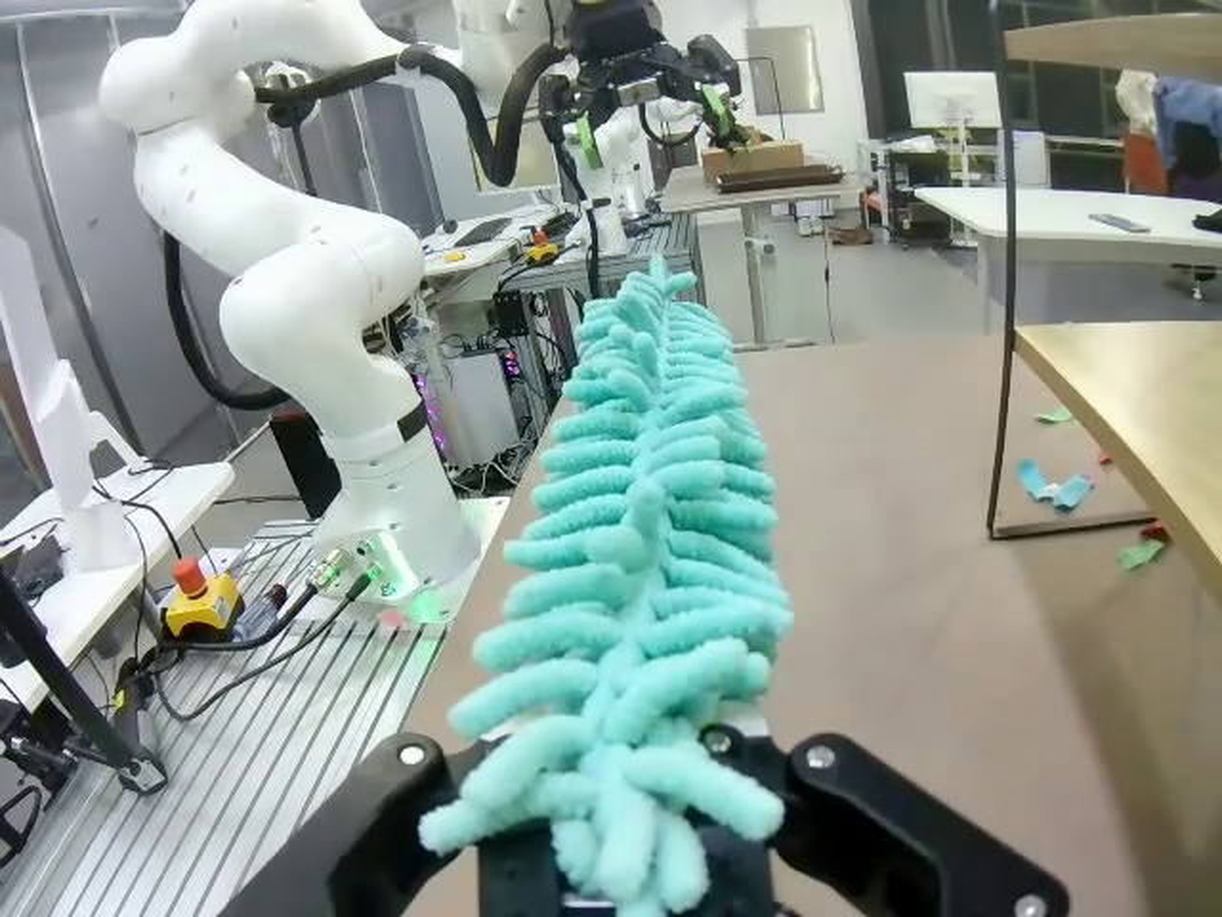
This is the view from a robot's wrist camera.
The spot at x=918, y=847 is 22.6 centimetres above the table.
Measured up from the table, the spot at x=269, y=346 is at 19.2 centimetres.
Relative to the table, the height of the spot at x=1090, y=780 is 0.0 centimetres.
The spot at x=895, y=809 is 22.5 centimetres above the table.
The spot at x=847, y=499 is 0.0 centimetres above the table.
